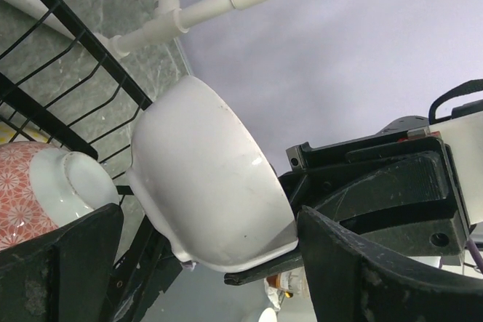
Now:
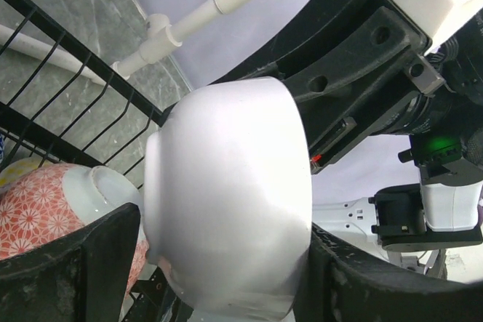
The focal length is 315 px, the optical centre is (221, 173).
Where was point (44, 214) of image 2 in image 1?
[6, 203]
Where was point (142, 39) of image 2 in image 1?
[149, 16]
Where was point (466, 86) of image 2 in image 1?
moved
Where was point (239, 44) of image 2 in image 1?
[248, 40]
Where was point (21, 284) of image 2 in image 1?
on the gripper
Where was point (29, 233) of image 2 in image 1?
out of view
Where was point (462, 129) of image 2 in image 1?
moved
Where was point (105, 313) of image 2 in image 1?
on the gripper
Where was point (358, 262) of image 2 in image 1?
on the gripper
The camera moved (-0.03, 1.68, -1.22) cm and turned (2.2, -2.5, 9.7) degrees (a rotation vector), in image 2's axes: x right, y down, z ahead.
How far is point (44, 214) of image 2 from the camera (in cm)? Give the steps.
Match in image 1: (6, 203)
Lens distortion: small
Without the rotation = (6, 203) rotated by (-2.2, 2.5, -9.7) degrees = (33, 248)
Parallax in y = 248 − 214 = 34 px
Pixels from centre = 248 − 173 = 75 px
Depth = (focal length × move down − pixels from centre × move ahead) ÷ parallax = (315 × 1.68 − 75 × (-1.22)) ÷ 34 = (529.2 − (-91.5)) ÷ 34 = 620.7 ÷ 34 = 18.3 cm
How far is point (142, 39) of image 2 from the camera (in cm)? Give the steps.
Match in image 1: (149, 16)
Lens distortion: small
Without the rotation = (149, 16) rotated by (-2.2, 2.5, -9.7) degrees = (141, 45)
Parallax in y = 45 − 39 = 6 px, too small to triangulate
Estimated depth ≈ 65.4 cm
